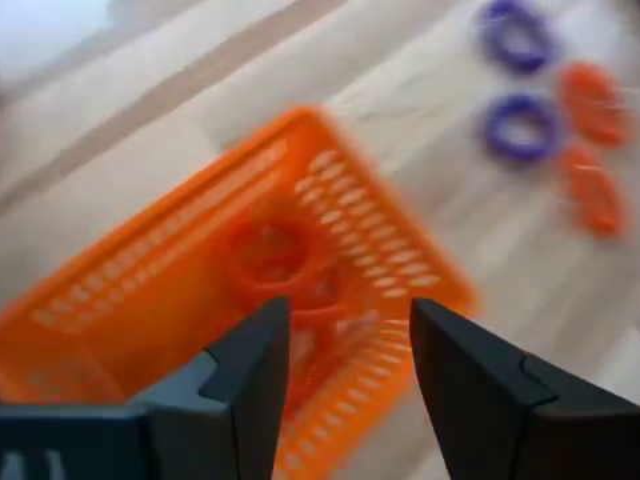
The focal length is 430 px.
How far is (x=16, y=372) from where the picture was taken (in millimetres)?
141

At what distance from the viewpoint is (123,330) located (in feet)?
0.625

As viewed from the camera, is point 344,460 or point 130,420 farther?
point 344,460

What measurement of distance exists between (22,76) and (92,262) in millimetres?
124

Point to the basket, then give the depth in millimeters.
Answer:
(238,307), 201 millimeters

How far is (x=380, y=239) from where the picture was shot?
19.6cm

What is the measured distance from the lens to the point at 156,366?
19.0 centimetres

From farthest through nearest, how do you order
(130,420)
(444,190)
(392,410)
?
(444,190)
(392,410)
(130,420)

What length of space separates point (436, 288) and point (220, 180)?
10.1 cm

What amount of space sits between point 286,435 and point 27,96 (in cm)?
20.0

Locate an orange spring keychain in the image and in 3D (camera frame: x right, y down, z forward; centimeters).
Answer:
(278,260), at (-1.9, 1.0, 20.0)

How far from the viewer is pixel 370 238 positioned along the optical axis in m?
0.201

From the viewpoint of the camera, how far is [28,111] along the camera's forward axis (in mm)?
206

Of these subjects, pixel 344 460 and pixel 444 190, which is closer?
pixel 344 460

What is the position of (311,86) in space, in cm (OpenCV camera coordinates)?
(-0.5, -8.8, 24.6)

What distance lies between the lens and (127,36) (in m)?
0.228

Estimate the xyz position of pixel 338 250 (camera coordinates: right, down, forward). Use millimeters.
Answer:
(9, 5, 210)

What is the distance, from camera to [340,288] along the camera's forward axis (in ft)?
0.671

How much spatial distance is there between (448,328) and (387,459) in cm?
15.2
